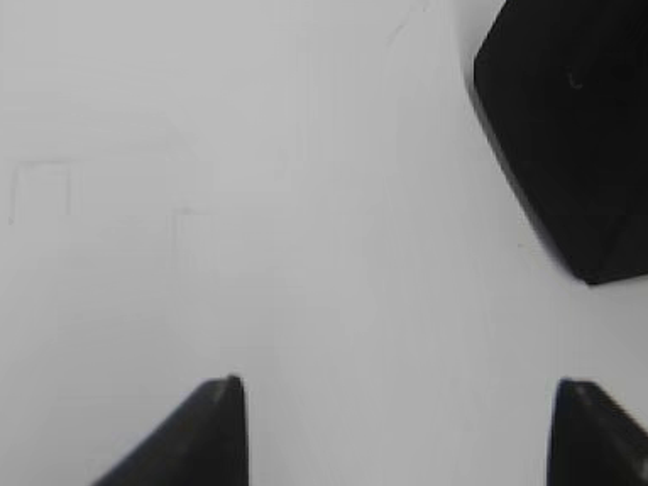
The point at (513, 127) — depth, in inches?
17.5 inches
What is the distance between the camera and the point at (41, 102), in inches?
18.6 inches
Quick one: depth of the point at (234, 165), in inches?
17.8 inches
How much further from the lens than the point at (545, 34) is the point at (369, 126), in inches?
3.0 inches
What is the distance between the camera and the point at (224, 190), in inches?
17.4 inches
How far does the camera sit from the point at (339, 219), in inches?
17.1 inches
